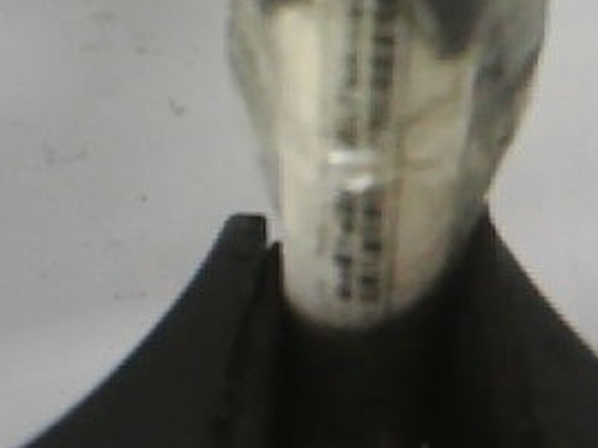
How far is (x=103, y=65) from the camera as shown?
7.64 inches

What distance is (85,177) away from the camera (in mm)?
222

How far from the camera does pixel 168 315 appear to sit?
0.338ft

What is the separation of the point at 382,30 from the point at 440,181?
0.061 feet

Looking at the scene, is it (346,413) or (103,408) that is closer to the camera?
(103,408)

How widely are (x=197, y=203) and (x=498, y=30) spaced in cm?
14.7

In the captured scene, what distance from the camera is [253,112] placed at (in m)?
0.10

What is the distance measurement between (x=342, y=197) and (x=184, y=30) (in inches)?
3.96

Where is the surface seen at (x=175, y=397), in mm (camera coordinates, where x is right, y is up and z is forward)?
(-9, -13, 87)

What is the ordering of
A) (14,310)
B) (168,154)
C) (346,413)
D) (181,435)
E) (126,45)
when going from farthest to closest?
(14,310)
(168,154)
(126,45)
(346,413)
(181,435)

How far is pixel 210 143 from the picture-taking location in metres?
0.22

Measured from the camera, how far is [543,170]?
0.783 ft

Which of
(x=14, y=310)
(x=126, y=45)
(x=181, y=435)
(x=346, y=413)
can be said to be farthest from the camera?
(x=14, y=310)

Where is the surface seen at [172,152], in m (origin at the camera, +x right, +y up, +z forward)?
(-0.025, 0.014, 0.219)

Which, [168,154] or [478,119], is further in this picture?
[168,154]

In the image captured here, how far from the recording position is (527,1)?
10.5 centimetres

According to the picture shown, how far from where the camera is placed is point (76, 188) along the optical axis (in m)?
0.23

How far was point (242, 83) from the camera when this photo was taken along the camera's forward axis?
0.10 metres

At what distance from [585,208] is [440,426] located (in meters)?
0.15

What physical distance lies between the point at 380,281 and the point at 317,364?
1.3 cm

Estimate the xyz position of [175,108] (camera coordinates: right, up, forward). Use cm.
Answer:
(-2.3, 2.2, 20.7)

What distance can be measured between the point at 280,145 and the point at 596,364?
0.106 ft

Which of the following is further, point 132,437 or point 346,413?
point 346,413
